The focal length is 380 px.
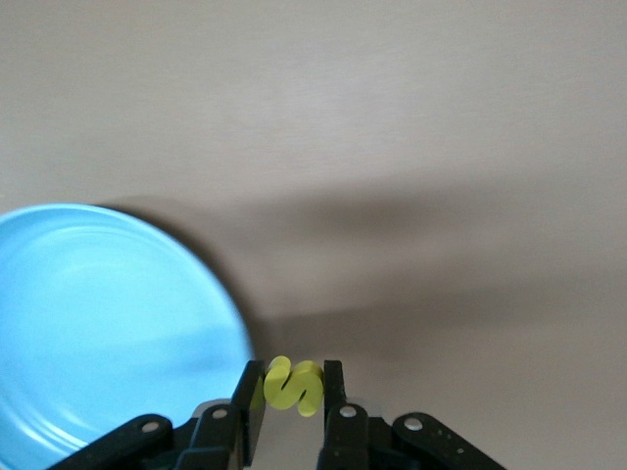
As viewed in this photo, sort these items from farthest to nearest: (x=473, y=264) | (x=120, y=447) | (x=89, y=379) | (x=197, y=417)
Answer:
1. (x=89, y=379)
2. (x=473, y=264)
3. (x=197, y=417)
4. (x=120, y=447)

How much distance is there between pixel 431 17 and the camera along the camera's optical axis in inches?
7.60

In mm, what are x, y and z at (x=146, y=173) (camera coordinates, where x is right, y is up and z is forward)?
(-100, 39, 222)

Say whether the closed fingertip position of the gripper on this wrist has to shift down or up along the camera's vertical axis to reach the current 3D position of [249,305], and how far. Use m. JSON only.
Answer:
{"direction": "up", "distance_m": 0.021}

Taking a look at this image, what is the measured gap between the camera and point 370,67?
0.200 m

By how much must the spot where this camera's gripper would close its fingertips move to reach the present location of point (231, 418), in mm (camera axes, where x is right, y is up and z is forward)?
(-15, 8, -50)

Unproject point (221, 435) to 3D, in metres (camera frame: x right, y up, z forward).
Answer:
(-0.026, -0.054, 0.105)

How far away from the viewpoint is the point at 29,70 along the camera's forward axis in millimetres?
215

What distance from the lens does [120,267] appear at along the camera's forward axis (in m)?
0.231

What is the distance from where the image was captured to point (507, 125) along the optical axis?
0.201 meters

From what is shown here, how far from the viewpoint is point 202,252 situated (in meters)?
0.229

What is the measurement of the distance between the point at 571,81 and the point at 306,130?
0.140 metres

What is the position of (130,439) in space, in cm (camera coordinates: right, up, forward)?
(-5.1, -5.5, 10.3)

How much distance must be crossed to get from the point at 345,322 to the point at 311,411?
0.083m

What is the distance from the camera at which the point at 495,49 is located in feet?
0.636

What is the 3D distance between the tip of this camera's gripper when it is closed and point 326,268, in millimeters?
77

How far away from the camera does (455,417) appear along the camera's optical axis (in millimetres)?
239

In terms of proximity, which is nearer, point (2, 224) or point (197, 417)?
point (197, 417)

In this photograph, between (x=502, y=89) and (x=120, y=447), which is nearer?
(x=120, y=447)

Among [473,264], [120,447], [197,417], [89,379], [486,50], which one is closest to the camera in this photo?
[120,447]

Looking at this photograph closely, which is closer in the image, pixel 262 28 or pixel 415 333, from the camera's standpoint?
pixel 262 28

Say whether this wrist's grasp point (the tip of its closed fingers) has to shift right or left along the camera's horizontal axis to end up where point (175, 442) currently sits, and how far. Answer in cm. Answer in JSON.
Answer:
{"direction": "left", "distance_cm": 3.1}

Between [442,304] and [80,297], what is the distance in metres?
0.224

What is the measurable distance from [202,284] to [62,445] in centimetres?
15.6

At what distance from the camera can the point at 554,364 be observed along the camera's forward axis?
226mm

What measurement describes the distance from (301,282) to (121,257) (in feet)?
0.361

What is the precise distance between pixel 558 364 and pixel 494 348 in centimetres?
4.0
